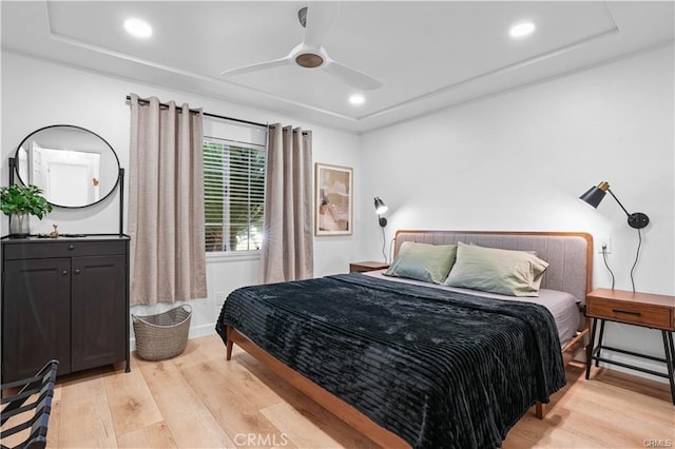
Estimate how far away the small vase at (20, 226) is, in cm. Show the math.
Edge pixels: (19, 213), (19, 237)
Physical size ≈ 17.6 cm
Size in pixels = 237 - 213 = 24 px
Focal length ≈ 350 px
Distance from the camera = focal length · physical size / size in pixels = 350 · 17.6 / 24 = 256.7 cm
